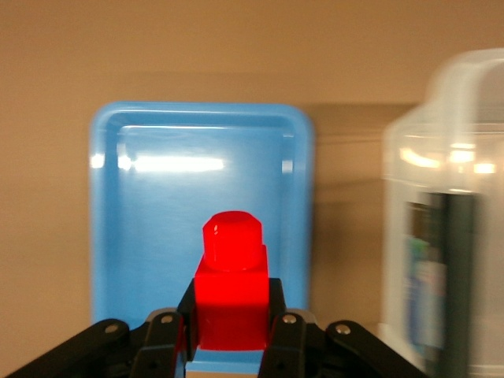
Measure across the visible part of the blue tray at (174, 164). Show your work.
True span ≈ 26.5 cm
Opposite edges: (91, 214), (310, 214)
Span in the image = 310 - 91 = 219 px
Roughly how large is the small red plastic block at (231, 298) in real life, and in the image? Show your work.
True span ≈ 5.9 cm
Opposite edges: (231, 211), (231, 350)
Span in the image = 350 - 211 = 139 px
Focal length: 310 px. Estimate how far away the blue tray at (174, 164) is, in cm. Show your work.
Distance = focal length · true span / span in the image = 310 · 26.5 / 219 = 37.5 cm
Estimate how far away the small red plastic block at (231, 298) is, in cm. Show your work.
Distance = focal length · true span / span in the image = 310 · 5.9 / 139 = 13.2 cm
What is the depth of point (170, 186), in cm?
39.0
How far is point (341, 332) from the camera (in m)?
0.107
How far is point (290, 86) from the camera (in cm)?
38.0
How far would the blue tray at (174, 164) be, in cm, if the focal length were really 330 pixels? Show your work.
Distance = focal length · true span / span in the image = 330 · 26.5 / 219 = 39.9 cm
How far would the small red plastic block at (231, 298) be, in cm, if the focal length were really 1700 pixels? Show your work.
Distance = focal length · true span / span in the image = 1700 · 5.9 / 139 = 72.2 cm
